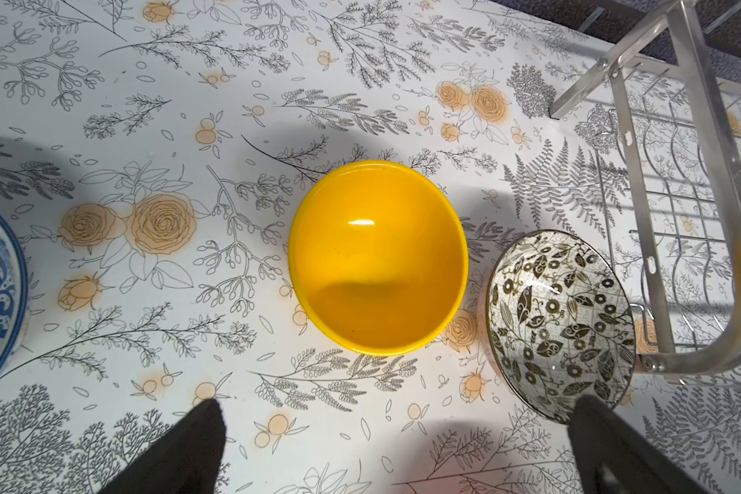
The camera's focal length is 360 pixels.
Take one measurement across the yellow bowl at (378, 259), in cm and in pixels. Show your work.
True size ≈ 11.1 cm
Opposite edges: (378, 160), (378, 356)
Apparent size = 356 - 160 = 196 px
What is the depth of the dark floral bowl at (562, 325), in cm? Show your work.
True size ≈ 10.4 cm
Opposite edges: (490, 347), (627, 301)
Apparent size = sqrt((627 - 490)^2 + (347 - 301)^2) = 145 px
Depth = focal length * true size / apparent size = 360 * 10.4 / 145 = 25.8 cm
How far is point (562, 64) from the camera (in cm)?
40.5
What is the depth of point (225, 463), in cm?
20.9
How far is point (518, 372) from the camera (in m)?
0.26
